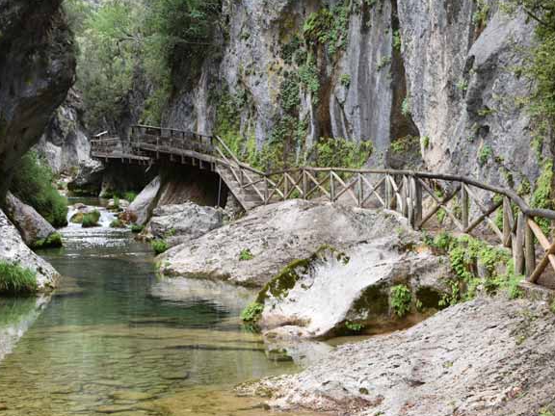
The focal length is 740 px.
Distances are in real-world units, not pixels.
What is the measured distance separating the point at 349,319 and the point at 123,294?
23.1 ft

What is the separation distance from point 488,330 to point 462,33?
1082 centimetres

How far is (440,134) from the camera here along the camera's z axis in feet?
57.5

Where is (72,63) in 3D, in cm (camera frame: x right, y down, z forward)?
(-637, -455, 2367)

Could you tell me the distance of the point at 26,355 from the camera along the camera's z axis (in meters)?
10.6

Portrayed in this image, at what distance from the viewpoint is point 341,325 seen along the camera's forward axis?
10893 millimetres

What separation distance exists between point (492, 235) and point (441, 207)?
3.18ft

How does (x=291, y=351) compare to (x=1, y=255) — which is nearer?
(x=291, y=351)

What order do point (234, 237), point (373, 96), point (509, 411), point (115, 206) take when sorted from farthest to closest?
point (115, 206), point (373, 96), point (234, 237), point (509, 411)

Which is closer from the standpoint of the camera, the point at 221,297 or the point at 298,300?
the point at 298,300

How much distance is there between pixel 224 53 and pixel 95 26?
26898 mm

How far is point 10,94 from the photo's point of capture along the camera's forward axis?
21883 mm

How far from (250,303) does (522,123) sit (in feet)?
19.4

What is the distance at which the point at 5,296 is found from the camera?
16.3 metres

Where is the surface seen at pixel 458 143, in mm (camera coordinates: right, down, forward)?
(3940, -1393, 15843)

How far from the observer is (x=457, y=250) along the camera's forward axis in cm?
1073

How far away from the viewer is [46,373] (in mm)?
9585

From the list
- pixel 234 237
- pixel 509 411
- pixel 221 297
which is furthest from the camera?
pixel 234 237

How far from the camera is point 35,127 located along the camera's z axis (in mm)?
24900

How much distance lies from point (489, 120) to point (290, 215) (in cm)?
619

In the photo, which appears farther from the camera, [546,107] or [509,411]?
[546,107]

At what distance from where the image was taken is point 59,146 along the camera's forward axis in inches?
2257

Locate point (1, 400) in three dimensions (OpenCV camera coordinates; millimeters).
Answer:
(-2905, 2025, 8312)
